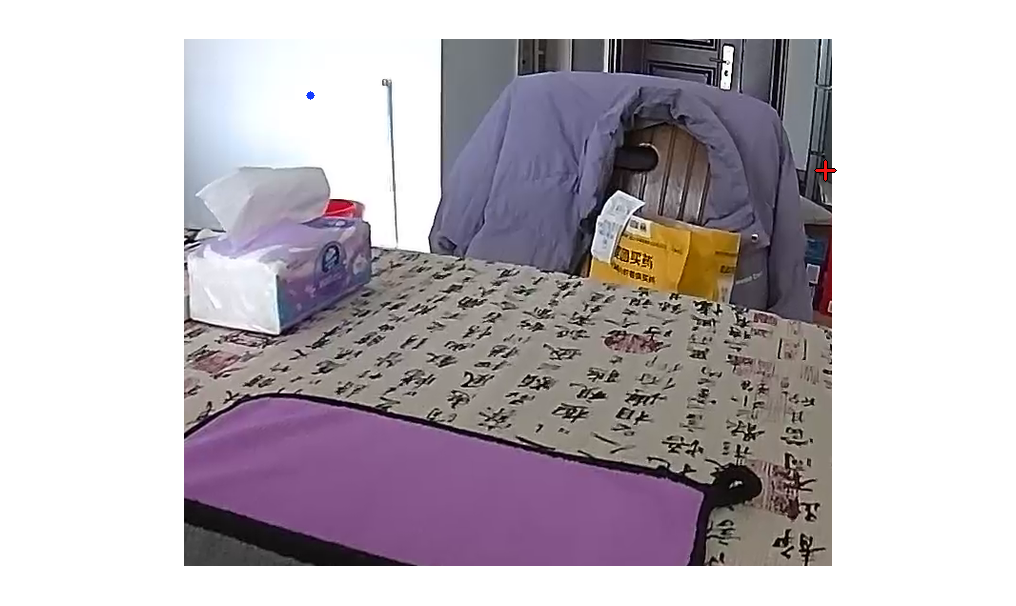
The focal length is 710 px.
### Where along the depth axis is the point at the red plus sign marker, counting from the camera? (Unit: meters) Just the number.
2.76

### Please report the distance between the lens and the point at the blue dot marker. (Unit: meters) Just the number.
3.04

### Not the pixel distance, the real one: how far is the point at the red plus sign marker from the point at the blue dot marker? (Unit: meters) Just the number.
2.24

